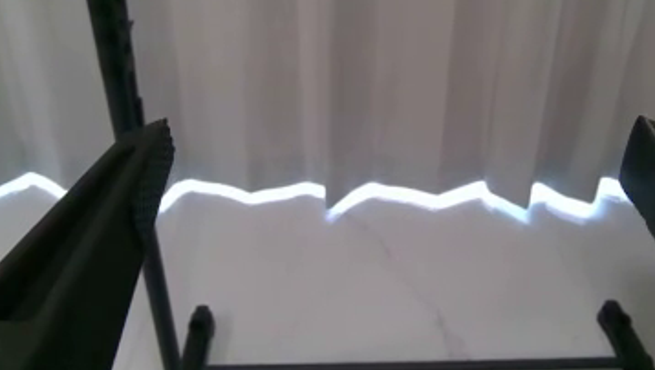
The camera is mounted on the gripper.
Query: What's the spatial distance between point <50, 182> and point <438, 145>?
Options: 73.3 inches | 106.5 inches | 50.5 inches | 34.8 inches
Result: 34.8 inches
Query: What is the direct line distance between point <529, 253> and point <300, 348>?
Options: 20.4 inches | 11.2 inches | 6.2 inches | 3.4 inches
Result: 20.4 inches
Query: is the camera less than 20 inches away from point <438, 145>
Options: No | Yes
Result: No
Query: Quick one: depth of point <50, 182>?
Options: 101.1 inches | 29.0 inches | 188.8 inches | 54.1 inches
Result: 54.1 inches
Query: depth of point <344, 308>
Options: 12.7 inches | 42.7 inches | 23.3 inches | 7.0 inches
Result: 42.7 inches
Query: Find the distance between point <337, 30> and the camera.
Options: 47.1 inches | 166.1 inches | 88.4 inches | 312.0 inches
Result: 47.1 inches
